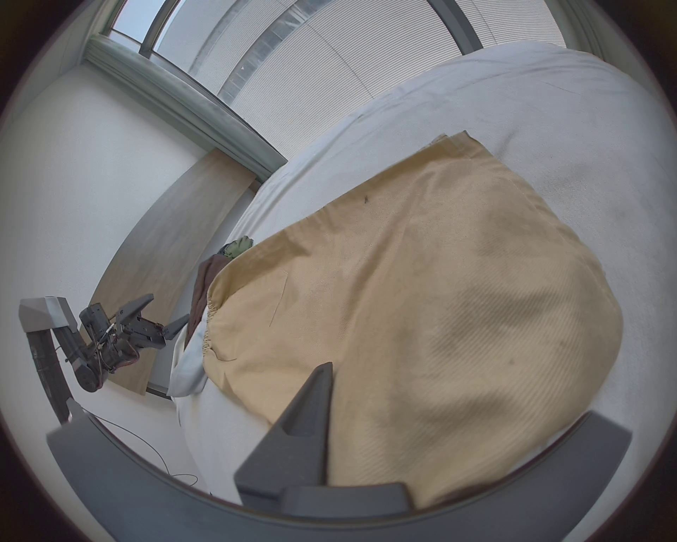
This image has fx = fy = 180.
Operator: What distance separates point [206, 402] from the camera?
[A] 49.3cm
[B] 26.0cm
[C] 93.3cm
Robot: [B]
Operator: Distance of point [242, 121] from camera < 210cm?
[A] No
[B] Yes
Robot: [B]
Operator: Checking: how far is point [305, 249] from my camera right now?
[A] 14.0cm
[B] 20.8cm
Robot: [B]
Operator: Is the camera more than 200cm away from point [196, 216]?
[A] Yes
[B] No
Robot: [B]
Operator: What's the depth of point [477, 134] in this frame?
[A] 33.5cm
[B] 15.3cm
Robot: [B]
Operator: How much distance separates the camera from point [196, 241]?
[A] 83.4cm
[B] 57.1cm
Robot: [A]
